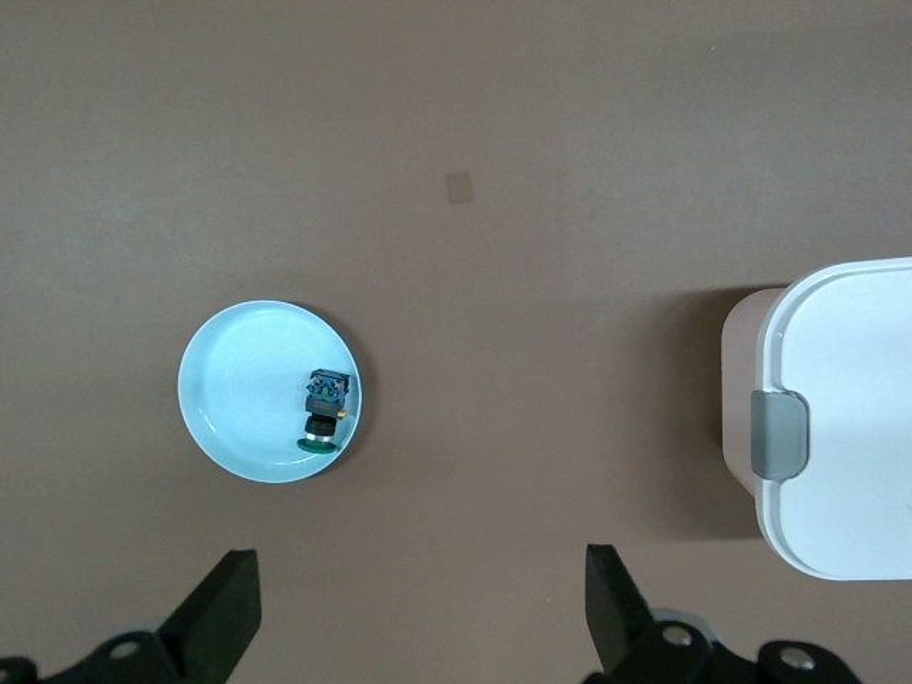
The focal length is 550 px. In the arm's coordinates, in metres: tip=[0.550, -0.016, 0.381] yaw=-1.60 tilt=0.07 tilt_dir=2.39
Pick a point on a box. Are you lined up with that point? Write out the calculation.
Box: pixel (841, 412)
Spot straight below the gripper: (469, 354)
Gap right in the picture ~ 0.266 m
Gap up in the picture ~ -0.019 m
Picture right, in the arm's axes = (cos(yaw), sin(yaw)) = (cos(-1.60), sin(-1.60)) = (-0.029, -1.000)
Picture up, in the arm's axes = (-sin(yaw), cos(yaw)) = (1.000, -0.029)
Move = gap right * picture right + gap up * picture up = 0.266 * (-0.029, -1.000) + (-0.019) * (1.000, -0.029) = (-0.027, -0.265) m
Target = tip + move = (0.550, -0.016) + (-0.027, -0.265) = (0.523, -0.281) m
Length of the move = sqrt((-0.027)**2 + (-0.265)**2) = 0.266 m
Lined up (within 0.02 m)? 0.266 >= 0.02, so no
